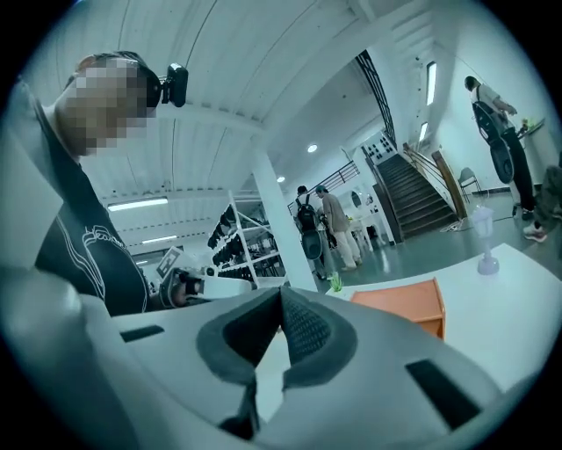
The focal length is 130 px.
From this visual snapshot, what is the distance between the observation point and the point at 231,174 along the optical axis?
268.0cm

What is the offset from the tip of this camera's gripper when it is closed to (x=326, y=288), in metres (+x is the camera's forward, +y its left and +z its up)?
(1.709, -0.685, -0.933)

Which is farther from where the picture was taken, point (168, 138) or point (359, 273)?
point (359, 273)

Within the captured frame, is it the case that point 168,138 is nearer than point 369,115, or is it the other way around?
point 168,138

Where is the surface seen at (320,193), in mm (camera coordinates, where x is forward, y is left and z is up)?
(2267, -708, 519)

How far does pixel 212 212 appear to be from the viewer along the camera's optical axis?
13.354ft

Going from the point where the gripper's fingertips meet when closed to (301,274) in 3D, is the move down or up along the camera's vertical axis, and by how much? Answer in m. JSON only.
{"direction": "down", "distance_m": 0.645}

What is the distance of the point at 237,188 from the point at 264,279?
197.5cm

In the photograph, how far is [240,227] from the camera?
5.262ft

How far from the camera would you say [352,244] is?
2.139m

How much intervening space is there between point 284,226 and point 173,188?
242.8 centimetres

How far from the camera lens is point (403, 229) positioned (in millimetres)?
2212

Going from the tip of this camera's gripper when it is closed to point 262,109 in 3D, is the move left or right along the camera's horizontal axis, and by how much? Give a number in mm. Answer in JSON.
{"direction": "left", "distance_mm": 257}

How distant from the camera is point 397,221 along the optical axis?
2.387 meters

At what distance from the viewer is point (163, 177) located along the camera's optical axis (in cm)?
186.3

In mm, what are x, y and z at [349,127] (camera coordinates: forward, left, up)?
(5200, -3296, 4613)

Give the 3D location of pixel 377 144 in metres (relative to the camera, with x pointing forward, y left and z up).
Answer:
(5.925, -5.476, 4.473)

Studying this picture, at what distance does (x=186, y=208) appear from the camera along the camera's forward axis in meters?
3.238

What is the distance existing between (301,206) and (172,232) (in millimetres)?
4416

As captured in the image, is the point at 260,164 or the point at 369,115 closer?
the point at 260,164

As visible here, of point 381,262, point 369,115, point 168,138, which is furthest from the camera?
point 369,115

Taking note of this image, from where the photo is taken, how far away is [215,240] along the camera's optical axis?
8.139 ft

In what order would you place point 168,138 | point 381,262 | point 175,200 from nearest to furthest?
point 168,138 < point 381,262 < point 175,200

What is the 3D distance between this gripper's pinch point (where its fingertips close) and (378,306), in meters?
0.334

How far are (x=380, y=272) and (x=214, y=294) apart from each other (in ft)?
6.866

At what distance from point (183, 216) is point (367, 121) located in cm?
877.3

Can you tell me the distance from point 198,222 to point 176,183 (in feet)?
7.554
